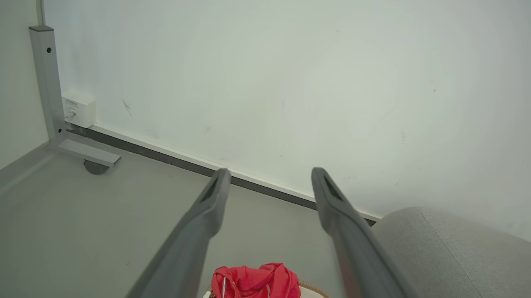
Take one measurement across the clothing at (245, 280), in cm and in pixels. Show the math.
Real span ≈ 17.9 cm
Edge pixels: (211, 280), (298, 280)
Span in pixels = 298 − 211 = 87 px
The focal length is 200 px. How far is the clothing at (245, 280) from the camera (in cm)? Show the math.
Distance from the camera = focal length × real span ÷ span in pixels = 200 × 17.9 ÷ 87 = 41.1 cm
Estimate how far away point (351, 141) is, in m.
0.700
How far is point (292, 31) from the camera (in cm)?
52.7
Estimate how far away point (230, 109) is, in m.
0.651
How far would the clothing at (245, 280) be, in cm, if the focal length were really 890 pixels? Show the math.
Distance from the camera = focal length × real span ÷ span in pixels = 890 × 17.9 ÷ 87 = 183.1 cm
